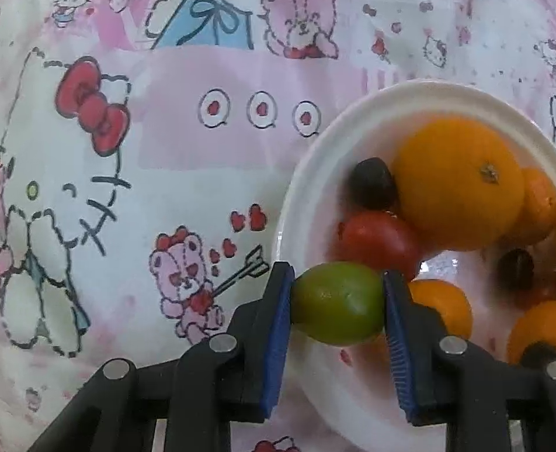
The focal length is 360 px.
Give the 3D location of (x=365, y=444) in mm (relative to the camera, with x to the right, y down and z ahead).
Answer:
(31, 90, 124)

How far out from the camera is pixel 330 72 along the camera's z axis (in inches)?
6.63

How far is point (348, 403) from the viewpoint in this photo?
13.4 cm

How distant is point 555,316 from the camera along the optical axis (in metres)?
0.123

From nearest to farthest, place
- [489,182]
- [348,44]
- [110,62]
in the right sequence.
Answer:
[489,182], [110,62], [348,44]

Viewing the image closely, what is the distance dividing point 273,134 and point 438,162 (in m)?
0.074

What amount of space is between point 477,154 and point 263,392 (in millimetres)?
118

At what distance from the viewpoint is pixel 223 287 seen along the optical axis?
0.504 ft

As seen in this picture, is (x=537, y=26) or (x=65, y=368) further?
(x=537, y=26)

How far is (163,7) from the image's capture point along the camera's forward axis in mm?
158

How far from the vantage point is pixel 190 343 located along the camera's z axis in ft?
0.472

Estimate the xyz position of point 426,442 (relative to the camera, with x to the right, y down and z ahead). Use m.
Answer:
(0.062, 0.102, 0.133)

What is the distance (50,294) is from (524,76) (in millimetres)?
297

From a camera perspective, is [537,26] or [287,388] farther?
[537,26]

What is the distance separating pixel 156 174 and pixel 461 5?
0.207 metres

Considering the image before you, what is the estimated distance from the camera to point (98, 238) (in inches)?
5.44

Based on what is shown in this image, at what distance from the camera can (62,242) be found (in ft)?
0.427

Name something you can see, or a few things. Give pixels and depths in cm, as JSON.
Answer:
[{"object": "small green fruit", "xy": [337, 304], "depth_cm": 10.7}, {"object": "white plate", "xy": [316, 173], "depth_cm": 14.8}]
